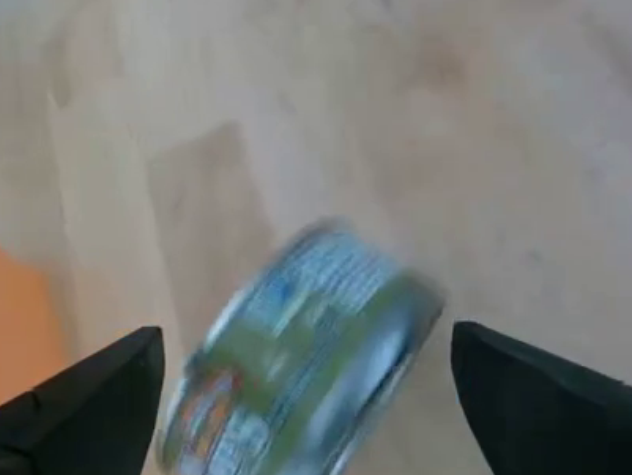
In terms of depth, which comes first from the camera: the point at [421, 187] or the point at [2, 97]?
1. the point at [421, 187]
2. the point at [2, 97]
1
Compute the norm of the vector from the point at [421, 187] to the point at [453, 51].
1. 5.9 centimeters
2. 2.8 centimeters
1
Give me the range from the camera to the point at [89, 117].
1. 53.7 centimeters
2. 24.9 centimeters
2
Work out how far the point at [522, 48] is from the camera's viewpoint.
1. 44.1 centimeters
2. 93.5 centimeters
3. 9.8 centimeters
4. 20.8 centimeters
4
